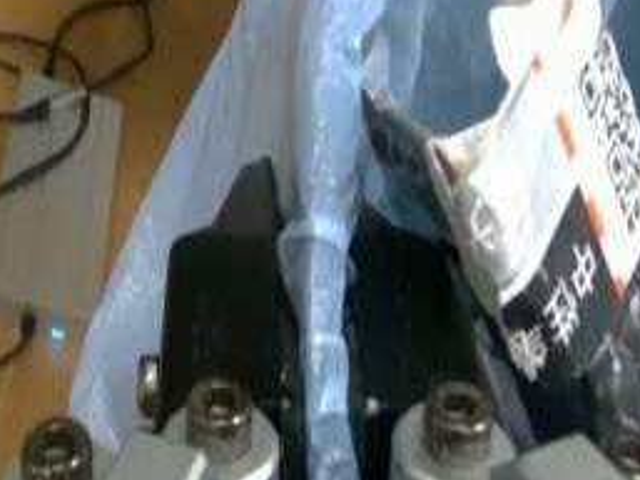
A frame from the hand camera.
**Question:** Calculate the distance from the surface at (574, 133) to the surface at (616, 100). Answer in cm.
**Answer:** 0.9 centimetres

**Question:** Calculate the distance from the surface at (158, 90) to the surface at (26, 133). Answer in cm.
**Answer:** 22.3 centimetres

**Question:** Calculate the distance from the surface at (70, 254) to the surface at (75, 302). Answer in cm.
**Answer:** 4.8 centimetres

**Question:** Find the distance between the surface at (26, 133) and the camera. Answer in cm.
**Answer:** 96.5 centimetres

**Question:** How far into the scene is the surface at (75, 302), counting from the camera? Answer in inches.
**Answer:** 35.7 inches

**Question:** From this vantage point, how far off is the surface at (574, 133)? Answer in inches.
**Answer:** 3.4 inches

